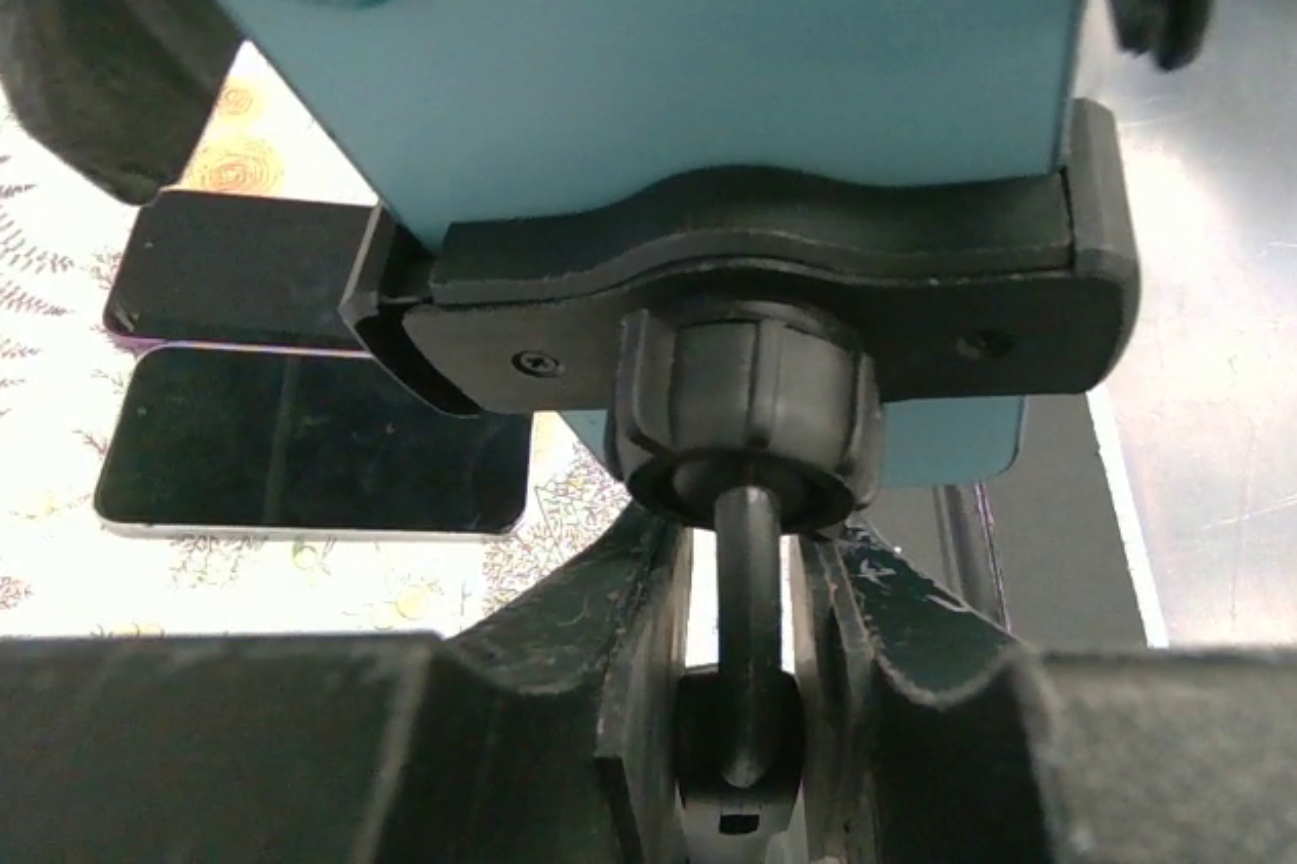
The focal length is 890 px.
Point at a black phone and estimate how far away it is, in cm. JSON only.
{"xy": [269, 444], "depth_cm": 32.0}
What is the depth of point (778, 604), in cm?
9.5
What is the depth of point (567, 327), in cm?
9.6
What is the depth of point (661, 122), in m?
0.084
